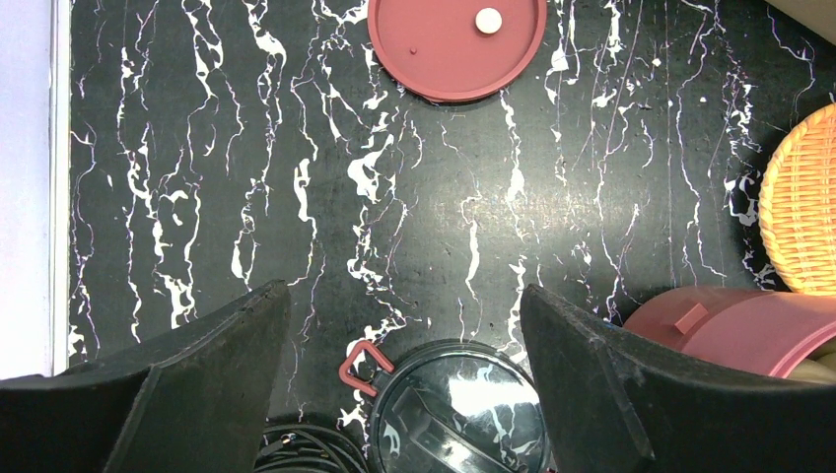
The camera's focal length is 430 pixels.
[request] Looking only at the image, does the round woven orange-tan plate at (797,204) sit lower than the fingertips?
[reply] no
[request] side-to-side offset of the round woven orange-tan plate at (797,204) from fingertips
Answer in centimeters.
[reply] right 30.4
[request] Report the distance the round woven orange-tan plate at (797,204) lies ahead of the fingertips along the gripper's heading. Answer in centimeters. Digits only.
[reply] 15.0
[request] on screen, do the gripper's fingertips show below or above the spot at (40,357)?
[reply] above
